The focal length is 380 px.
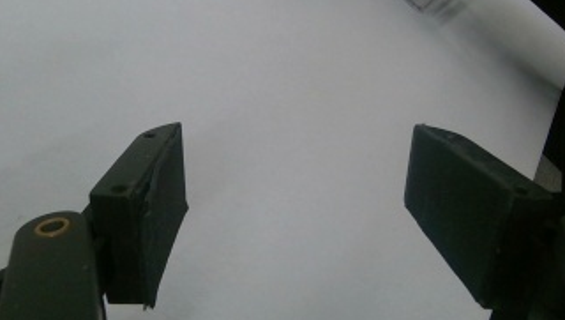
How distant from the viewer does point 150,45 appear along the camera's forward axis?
201 mm

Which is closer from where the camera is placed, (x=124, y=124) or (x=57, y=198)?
(x=57, y=198)

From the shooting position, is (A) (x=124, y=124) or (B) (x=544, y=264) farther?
(A) (x=124, y=124)

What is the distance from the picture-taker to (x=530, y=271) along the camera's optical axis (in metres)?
0.076

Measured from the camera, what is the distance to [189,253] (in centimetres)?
16.0

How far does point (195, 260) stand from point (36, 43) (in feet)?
0.414

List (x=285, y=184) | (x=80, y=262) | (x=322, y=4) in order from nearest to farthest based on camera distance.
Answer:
(x=80, y=262), (x=285, y=184), (x=322, y=4)

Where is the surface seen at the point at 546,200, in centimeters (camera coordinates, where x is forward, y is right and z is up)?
(7.3, 4.8, -0.7)

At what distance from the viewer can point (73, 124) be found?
0.532 feet

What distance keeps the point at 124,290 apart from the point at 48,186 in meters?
0.095

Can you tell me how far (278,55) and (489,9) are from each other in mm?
310

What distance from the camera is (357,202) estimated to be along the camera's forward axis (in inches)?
8.43

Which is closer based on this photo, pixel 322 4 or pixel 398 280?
pixel 398 280

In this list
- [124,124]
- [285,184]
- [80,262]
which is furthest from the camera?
[285,184]

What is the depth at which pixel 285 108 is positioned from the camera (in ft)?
0.733

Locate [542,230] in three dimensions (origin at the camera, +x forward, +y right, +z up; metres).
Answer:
(0.074, 0.048, -0.013)

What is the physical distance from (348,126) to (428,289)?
0.101m

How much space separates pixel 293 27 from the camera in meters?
0.263

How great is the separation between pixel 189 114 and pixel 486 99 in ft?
0.855

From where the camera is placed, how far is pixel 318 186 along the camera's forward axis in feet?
0.680

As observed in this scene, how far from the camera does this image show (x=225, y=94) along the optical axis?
0.208m

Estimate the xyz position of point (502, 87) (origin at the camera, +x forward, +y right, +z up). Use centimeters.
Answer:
(35.4, 19.7, 6.5)
